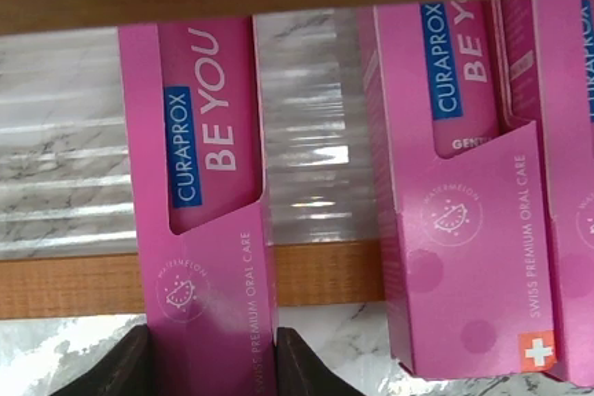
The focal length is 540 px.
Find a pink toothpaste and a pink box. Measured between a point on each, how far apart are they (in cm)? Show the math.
Pink toothpaste: at (453, 26), depth ≈ 13.8 cm
Pink box: at (209, 275), depth ≈ 13.0 cm
Gap in the image plane ≈ 8.9 cm
Depth gap = 13.8 − 13.0 = 0.8 cm
Distance = √(gap in the image plane² + depth gap²) = √(8.9² + 0.8²) = 8.9 cm
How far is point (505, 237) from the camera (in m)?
0.14
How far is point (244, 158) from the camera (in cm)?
13.4
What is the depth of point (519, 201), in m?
0.14
